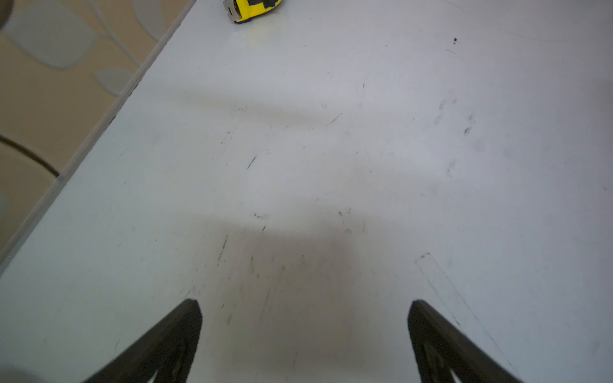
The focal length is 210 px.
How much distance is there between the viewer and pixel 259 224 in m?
0.161

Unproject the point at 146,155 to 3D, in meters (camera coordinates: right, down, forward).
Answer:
(-0.144, -0.030, 0.193)

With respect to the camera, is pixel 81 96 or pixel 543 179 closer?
pixel 543 179

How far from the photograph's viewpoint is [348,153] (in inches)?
7.09

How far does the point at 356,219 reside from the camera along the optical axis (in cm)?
15.8

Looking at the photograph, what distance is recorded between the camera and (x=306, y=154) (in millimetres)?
182

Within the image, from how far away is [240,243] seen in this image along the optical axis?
156 millimetres

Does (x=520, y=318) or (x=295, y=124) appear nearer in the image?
(x=520, y=318)

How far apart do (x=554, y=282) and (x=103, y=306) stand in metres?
0.298

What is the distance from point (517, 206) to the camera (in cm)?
15.6

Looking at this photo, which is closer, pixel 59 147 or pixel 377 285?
pixel 377 285

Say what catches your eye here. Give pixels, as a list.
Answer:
- yellow tape measure [252, 8]

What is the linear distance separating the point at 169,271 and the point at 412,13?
348mm

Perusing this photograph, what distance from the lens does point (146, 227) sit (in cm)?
16.5

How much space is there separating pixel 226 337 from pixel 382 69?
253 mm

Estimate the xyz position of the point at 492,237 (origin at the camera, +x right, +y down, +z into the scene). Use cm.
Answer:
(13.0, 3.0, 14.8)

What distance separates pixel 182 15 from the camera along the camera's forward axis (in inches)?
11.73

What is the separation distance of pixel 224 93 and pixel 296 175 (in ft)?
0.387
